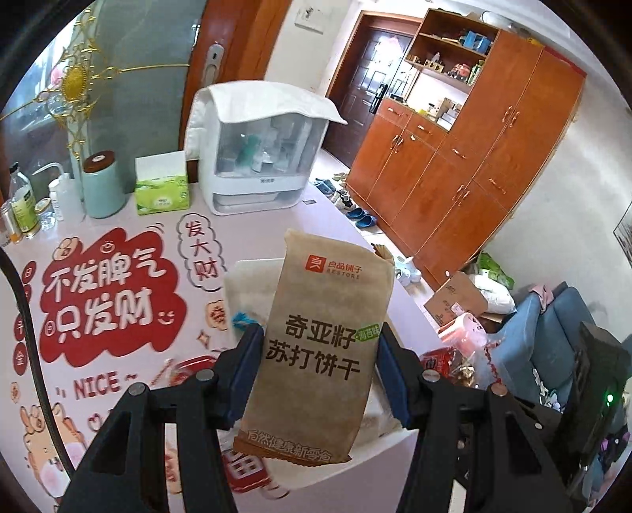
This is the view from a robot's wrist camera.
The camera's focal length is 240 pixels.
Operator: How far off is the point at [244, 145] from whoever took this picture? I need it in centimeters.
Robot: About 42.6 cm
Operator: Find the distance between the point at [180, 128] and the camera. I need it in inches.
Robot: About 18.5 in
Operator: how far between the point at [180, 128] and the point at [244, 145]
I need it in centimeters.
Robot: About 23.0 cm
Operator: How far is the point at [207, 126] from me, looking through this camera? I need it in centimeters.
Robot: About 40.1 cm
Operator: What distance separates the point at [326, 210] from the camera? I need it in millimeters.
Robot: About 673 mm
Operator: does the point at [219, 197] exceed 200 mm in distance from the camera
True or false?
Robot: True
